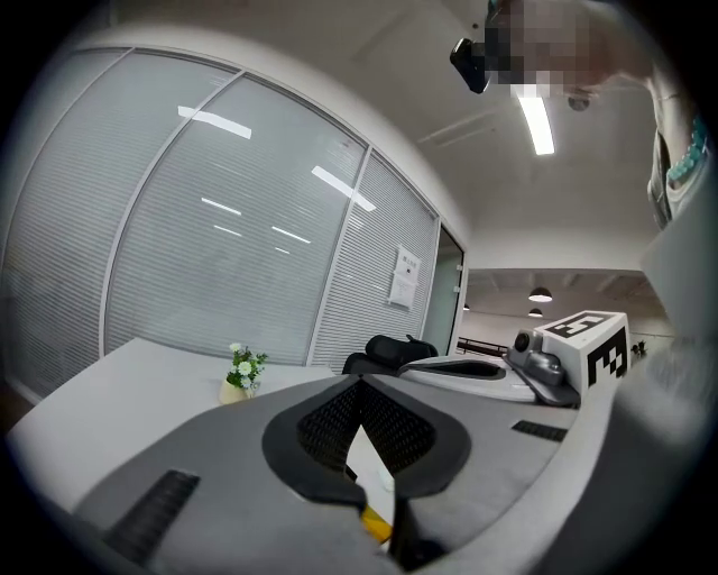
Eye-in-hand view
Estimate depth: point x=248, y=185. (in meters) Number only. 0.690
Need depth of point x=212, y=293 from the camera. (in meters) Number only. 0.631
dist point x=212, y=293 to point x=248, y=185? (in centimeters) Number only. 56.1
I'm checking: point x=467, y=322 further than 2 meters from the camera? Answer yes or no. Yes
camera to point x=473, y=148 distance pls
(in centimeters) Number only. 161.1
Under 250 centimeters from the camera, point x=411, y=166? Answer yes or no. Yes
